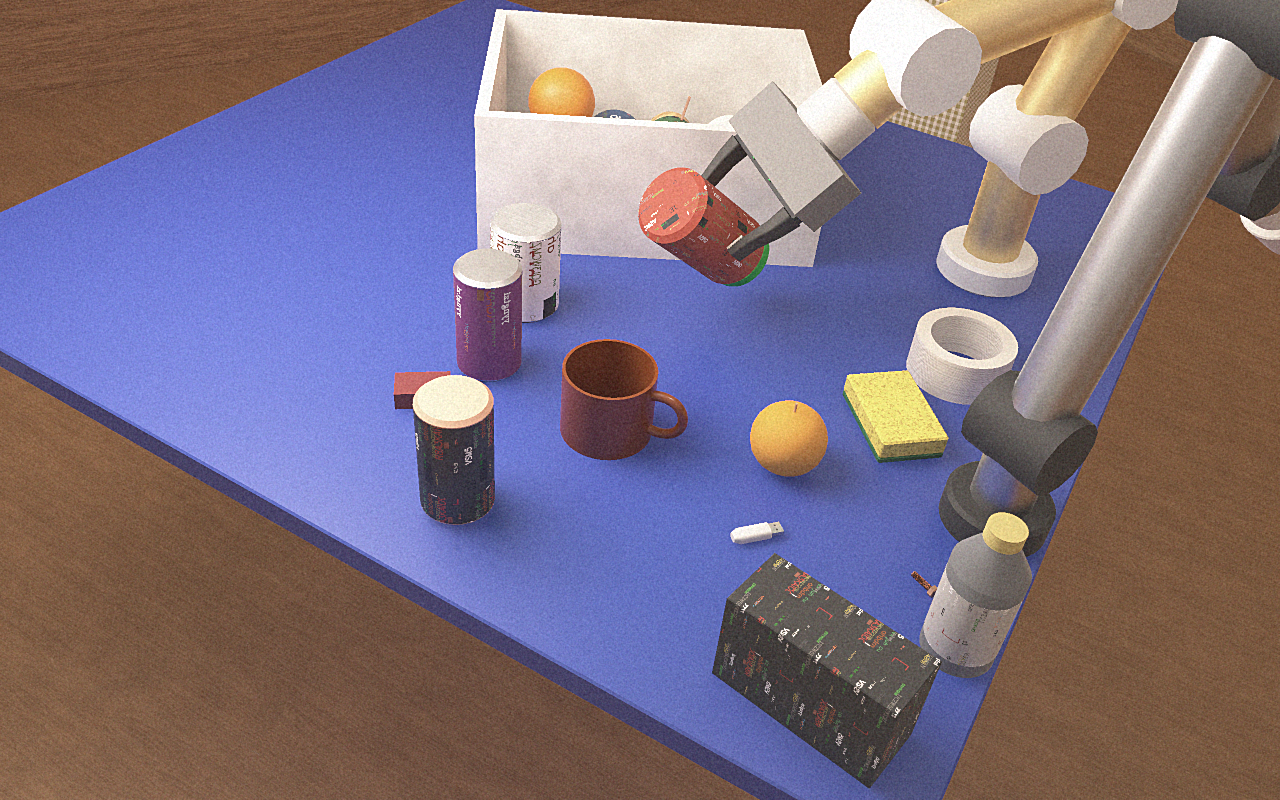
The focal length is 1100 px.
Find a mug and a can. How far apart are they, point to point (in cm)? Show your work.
Mug: pixel (612, 417), depth: about 100.3 cm
Can: pixel (488, 314), depth: about 105.2 cm
Difference across the image: about 15.5 cm
Depth difference = 105.2 - 100.3 = 4.9 cm
Straight-line distance = sqrt(difference across the image^2 + depth difference^2) = sqrt(15.5^2 + 4.9^2) = 16.3 cm
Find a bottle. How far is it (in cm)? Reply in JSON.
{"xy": [978, 598], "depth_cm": 82.0}
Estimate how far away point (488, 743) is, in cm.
164.6
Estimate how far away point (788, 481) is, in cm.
103.5
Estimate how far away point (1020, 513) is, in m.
0.968
